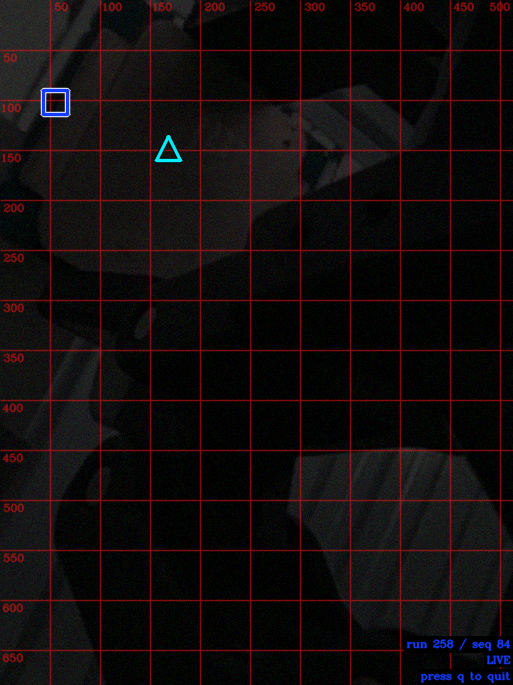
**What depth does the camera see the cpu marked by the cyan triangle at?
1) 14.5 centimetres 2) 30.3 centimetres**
1

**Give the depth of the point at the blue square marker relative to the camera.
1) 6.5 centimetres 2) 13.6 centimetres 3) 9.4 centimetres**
2

